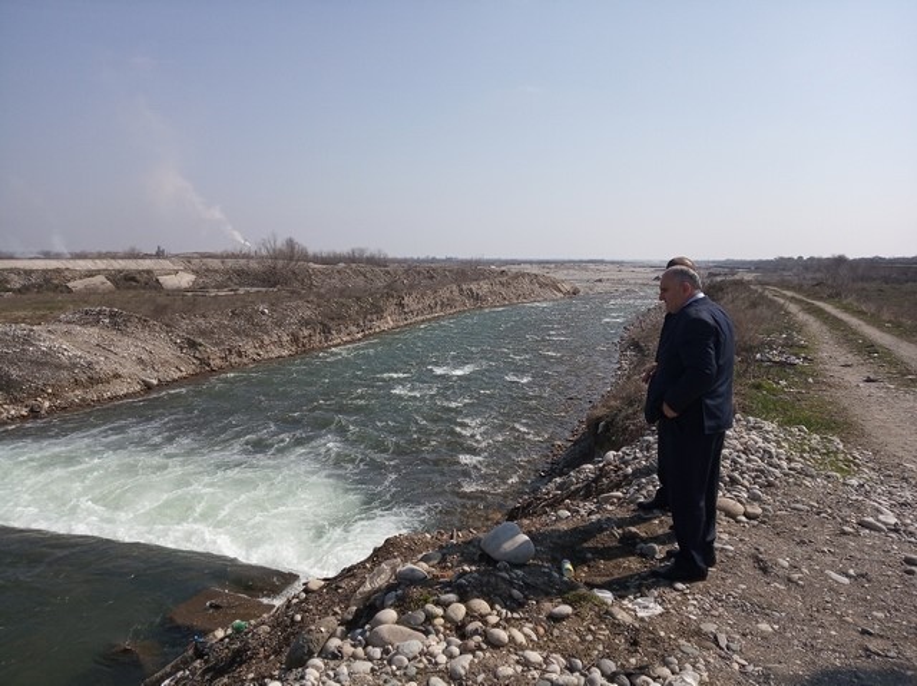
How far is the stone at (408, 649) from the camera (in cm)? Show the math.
Edges: (396, 649), (423, 649)
Physical span ≈ 19.8 cm
Span in the image = 423 - 396 = 27 px
Focal length ≈ 560 px
Distance from the camera = focal length * physical span / span in the image = 560 * 19.8 / 27 = 410.7 cm
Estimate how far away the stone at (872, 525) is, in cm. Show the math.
Edges: (857, 520), (887, 530)
Physical span ≈ 35.0 cm
Span in the image = sqrt((887 - 857)^2 + (530 - 520)^2) = 32 px
Distance from the camera = focal length * physical span / span in the image = 560 * 35.0 / 32 = 612.5 cm
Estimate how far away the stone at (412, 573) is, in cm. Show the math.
Edges: (395, 574), (428, 574)
Physical span ≈ 30.5 cm
Span in the image = 428 - 395 = 33 px
Distance from the camera = focal length * physical span / span in the image = 560 * 30.5 / 33 = 517.6 cm
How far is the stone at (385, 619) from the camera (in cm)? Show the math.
Edges: (369, 623), (398, 616)
Physical span ≈ 23.8 cm
Span in the image = sqrt((398 - 369)^2 + (623 - 616)^2) = 30 px
Distance from the camera = focal length * physical span / span in the image = 560 * 23.8 / 30 = 444.3 cm
